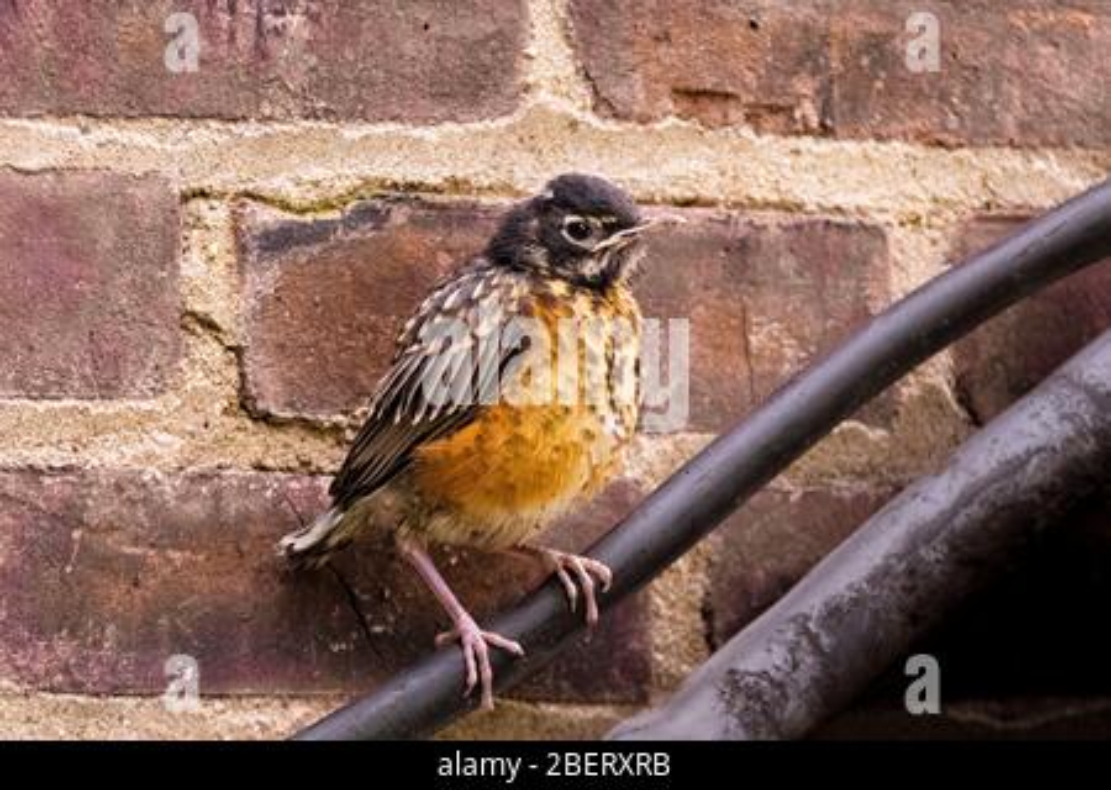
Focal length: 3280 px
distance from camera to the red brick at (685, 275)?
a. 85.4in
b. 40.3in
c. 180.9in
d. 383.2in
b.
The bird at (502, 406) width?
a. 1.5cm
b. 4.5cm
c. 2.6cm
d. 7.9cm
d.
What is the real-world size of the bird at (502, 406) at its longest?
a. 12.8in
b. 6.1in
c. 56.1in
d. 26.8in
b.
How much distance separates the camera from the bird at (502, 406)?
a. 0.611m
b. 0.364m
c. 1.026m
c.
